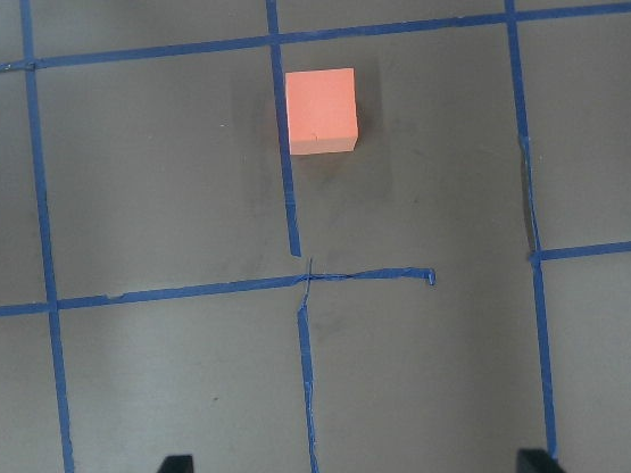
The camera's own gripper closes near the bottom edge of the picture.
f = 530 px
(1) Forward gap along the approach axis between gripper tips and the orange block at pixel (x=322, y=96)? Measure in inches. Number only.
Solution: 12.8
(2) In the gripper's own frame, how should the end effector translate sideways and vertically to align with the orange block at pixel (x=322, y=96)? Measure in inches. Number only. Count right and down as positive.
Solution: [-0.3, -7.2]
